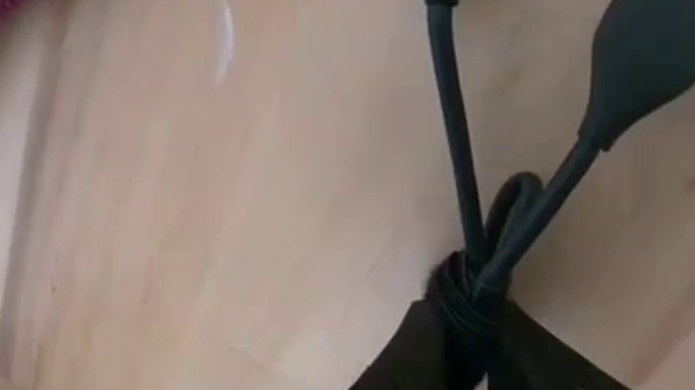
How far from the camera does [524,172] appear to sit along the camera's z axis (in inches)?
4.03

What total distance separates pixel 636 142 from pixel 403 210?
47mm

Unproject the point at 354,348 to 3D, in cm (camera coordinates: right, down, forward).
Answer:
(0.2, 3.6, 12.6)

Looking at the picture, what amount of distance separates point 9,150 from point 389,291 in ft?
0.304

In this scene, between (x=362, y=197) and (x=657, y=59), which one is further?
(x=362, y=197)

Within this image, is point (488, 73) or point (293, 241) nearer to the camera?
point (488, 73)

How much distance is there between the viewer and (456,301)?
0.096 meters

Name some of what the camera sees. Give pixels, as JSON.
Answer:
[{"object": "black USB cable", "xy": [463, 291]}]

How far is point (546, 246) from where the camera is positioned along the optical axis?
0.347 feet

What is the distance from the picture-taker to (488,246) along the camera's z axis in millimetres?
97

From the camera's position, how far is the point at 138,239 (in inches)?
5.25

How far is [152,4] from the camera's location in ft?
0.375

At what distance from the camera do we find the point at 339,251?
119mm

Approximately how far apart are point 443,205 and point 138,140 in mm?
67

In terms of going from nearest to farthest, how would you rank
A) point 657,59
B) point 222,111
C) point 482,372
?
point 657,59 → point 482,372 → point 222,111

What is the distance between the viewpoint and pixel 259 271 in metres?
0.127

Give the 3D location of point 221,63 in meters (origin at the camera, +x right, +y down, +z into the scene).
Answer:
(-0.024, -0.026, 0.114)
